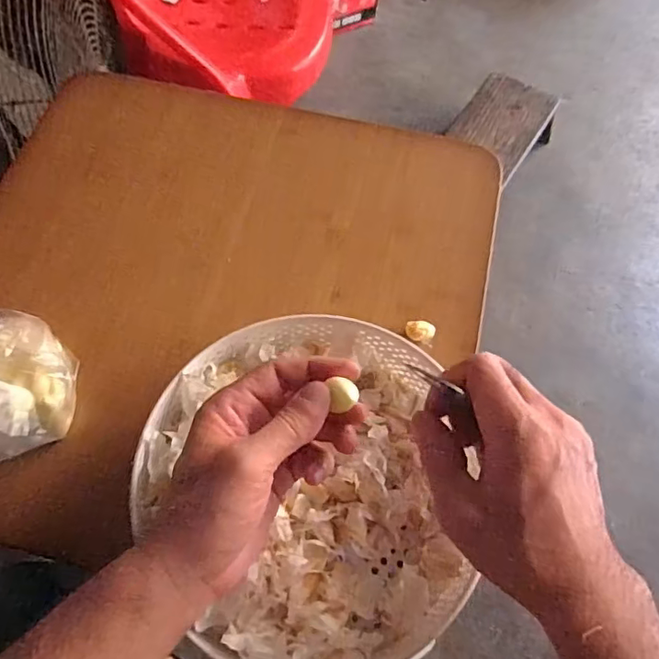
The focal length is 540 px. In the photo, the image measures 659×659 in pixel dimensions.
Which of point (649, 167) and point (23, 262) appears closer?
point (23, 262)

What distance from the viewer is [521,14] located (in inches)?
56.87

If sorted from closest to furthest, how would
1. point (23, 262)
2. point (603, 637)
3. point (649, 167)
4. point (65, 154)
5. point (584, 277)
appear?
point (603, 637)
point (23, 262)
point (65, 154)
point (584, 277)
point (649, 167)

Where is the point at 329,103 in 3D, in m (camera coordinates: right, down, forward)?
(-0.003, -0.519, 1.289)

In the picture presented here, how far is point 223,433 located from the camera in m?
0.284

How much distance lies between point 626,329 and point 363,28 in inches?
37.57

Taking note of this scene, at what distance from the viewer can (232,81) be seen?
0.868 metres

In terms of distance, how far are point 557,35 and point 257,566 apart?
1.518 m

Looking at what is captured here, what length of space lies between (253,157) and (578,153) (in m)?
0.932

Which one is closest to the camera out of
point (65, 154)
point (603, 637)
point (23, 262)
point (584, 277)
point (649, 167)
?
point (603, 637)

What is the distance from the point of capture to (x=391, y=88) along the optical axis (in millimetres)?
1320

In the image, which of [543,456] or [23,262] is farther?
[23,262]

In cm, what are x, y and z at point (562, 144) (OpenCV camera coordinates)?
(50.9, -40.0, 123.5)

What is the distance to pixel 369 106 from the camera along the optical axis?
4.243 ft

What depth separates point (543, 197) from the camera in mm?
1164

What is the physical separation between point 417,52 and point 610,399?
3.079 ft

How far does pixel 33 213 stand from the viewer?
0.512 m

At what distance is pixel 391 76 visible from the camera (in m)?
1.333

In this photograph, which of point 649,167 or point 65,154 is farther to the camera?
point 649,167

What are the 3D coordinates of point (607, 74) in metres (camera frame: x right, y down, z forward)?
(0.661, -0.604, 1.362)

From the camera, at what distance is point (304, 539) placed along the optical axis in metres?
0.368

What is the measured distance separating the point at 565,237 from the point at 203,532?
3.407ft

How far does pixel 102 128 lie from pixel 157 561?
0.470 meters
